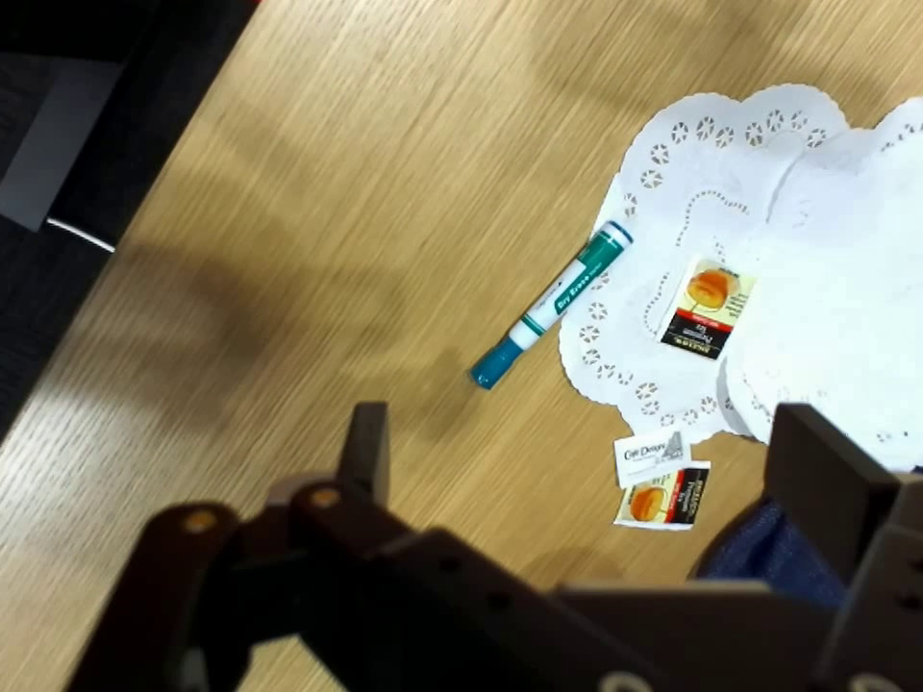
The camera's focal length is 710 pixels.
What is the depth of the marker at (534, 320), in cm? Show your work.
Real size ≈ 12.9 cm
Opposite edges: (475, 383), (623, 227)
Size in the image = √((623 − 475)² + (383 − 227)²) = 215 px
Distance from the camera = focal length × real size / size in the image = 710 × 12.9 / 215 = 42.6 cm
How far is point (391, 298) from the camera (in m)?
0.429
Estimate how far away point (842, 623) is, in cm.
7.8
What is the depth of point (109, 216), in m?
1.072
